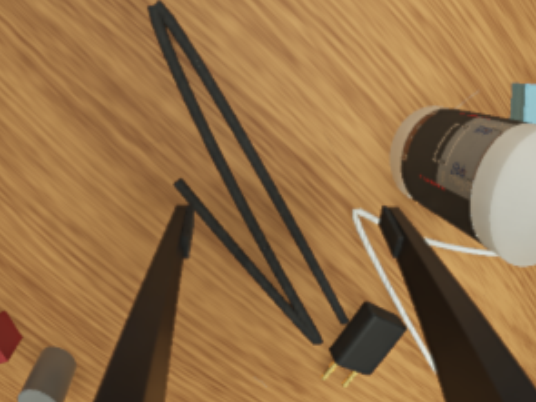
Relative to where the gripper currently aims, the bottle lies 0.084 metres right and 0.021 metres up.
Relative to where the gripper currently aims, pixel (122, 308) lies 0.093 metres left and 0.101 metres down.
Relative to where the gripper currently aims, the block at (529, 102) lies 0.165 metres right and 0.024 metres up.
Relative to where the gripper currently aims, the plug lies 0.060 metres right and 0.120 metres down.
